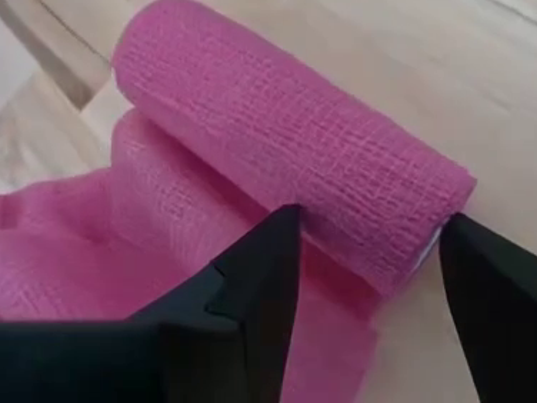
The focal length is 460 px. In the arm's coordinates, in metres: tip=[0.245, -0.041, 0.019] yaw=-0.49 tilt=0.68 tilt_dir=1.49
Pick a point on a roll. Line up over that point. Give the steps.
Roll: at (287, 136)
Going straight down, the gripper lands at: (375, 226)
Offset right in the image ≈ -0.018 m
Offset up in the image ≈ 0.020 m
Image right, in the arm's axes = (cos(yaw), sin(yaw)) = (cos(-0.49), sin(-0.49)) = (0.882, -0.471)
Image up, in the arm's axes = (-sin(yaw), cos(yaw)) = (0.471, 0.882)
Move = offset right × image right + offset up × image up = -0.018 × (0.882, -0.471) + 0.020 × (0.471, 0.882) = (-0.006, 0.026) m
New position = tip + move = (0.245, -0.041) + (-0.006, 0.026) = (0.239, -0.015) m
Length of the move = √((-0.006)² + 0.026²) = 0.027 m
Lined up before the move (within 0.02 m)? 0.027 ≥ 0.02, so no
